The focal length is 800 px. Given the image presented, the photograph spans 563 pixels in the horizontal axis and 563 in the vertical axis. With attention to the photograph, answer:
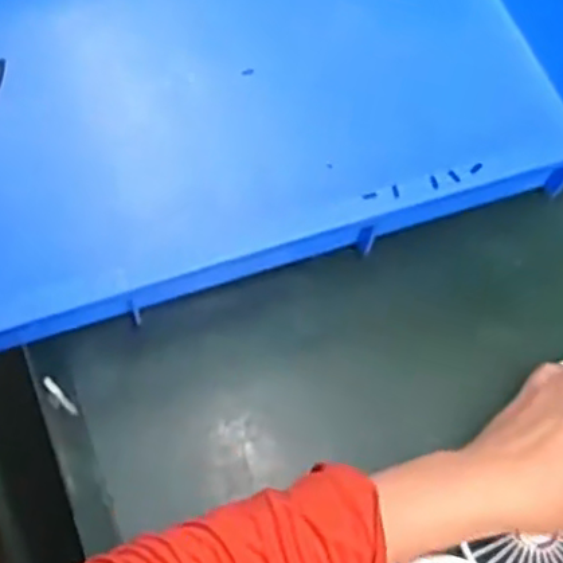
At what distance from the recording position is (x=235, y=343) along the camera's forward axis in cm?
54.8

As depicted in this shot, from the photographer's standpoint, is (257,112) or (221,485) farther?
(257,112)

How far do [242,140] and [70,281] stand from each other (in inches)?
6.43

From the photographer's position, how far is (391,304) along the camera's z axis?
0.573 metres

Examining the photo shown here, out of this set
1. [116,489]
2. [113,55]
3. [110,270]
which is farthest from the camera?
[113,55]

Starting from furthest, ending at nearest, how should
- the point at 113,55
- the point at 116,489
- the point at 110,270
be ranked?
1. the point at 113,55
2. the point at 110,270
3. the point at 116,489

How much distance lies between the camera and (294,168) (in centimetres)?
57.9

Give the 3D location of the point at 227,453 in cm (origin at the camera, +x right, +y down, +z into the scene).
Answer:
(-3.7, 11.5, 53.0)

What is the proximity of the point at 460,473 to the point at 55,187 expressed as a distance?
0.345m

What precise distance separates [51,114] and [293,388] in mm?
273

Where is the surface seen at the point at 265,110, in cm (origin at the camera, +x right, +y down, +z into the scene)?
(-1.3, -12.6, 59.5)

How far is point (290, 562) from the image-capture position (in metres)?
0.398

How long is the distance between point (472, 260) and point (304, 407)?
15.7 centimetres

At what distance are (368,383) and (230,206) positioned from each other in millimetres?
159

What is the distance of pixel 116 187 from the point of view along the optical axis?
1.912ft

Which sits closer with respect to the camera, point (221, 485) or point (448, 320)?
point (221, 485)

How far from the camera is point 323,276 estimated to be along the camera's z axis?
0.570 m

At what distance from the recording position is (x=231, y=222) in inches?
22.60

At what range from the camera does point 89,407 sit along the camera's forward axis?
0.500 metres

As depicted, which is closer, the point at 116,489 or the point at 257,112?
the point at 116,489

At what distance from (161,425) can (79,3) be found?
34.2 cm

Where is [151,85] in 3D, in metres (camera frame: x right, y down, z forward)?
(-0.100, -0.149, 0.602)

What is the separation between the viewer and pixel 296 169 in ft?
1.900
